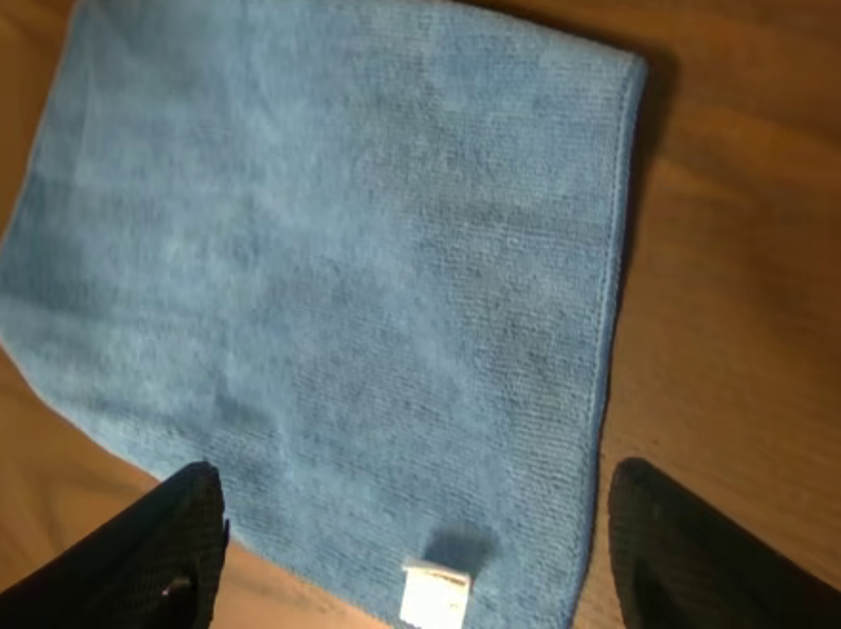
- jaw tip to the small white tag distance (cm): 13.2
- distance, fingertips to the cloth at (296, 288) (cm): 15.7
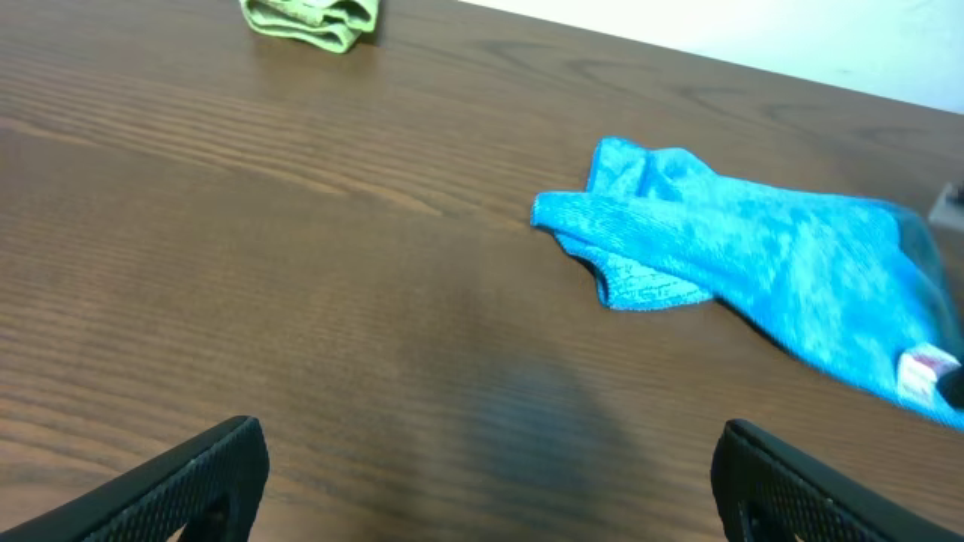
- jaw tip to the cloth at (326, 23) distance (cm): 41.7
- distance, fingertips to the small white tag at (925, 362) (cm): 32.1
